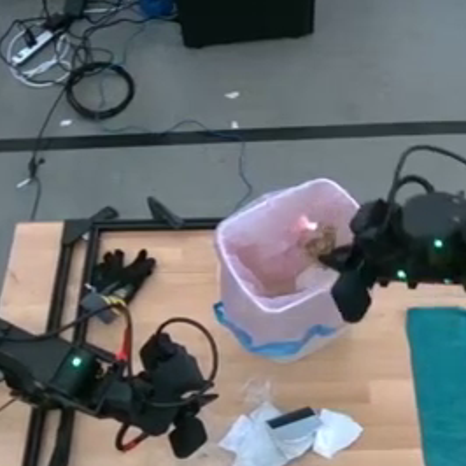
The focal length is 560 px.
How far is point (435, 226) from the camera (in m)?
0.591
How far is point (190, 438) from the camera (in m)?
0.776
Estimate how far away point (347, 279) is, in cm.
66.9
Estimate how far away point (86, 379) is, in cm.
70.3
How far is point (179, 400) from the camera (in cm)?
79.4
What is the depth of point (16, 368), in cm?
87.1
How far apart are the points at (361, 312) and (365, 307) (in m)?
0.011
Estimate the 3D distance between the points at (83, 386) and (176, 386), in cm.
12.4
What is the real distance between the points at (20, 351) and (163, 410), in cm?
19.0
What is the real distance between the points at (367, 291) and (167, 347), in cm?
29.3
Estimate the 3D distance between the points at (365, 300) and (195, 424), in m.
0.303
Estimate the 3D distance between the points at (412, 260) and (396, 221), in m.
0.053
